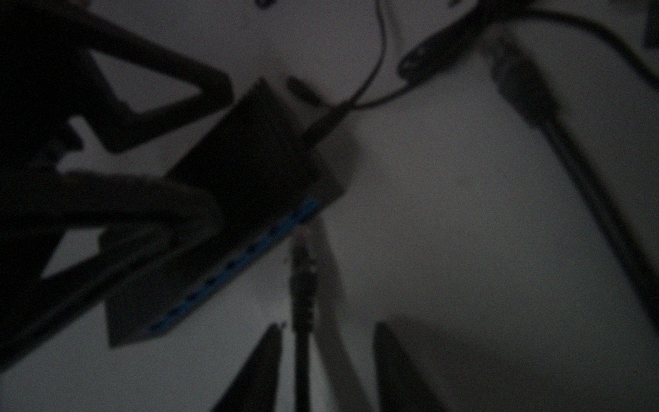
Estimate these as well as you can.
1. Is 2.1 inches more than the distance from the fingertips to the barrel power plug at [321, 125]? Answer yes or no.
No
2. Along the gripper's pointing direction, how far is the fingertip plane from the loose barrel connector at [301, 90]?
3.5 inches
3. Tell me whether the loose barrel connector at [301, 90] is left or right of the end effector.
Left
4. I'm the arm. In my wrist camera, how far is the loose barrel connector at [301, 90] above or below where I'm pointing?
3.2 inches up
